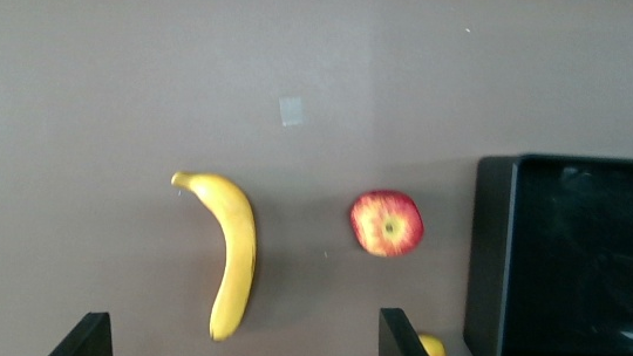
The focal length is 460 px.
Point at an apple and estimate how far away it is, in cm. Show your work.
Pixel: (386, 219)
Edges: (376, 190), (397, 254)
Size in the image = sqrt((397 - 376)^2 + (254 - 190)^2) = 67 px
Actual size: about 6.8 cm
Depth = focal length * actual size / size in the image = 460 * 6.8 / 67 = 46.7 cm
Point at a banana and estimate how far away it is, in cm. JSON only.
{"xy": [222, 197], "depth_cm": 48.9}
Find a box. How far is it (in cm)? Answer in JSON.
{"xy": [558, 295], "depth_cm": 51.5}
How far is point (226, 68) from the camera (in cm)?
51.0
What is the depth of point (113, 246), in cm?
52.1
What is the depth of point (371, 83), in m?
0.509
